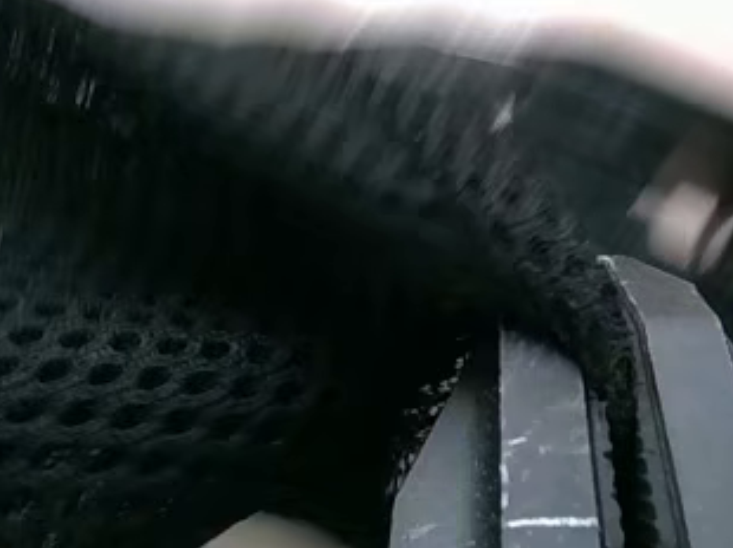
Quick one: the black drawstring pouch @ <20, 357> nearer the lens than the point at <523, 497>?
No.
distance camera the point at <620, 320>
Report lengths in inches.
2.8 inches.
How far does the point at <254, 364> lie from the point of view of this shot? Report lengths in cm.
9.5 centimeters.
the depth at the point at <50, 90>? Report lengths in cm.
10.7 centimeters.
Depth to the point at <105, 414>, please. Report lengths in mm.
86 millimeters.
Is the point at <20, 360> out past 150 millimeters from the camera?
No.
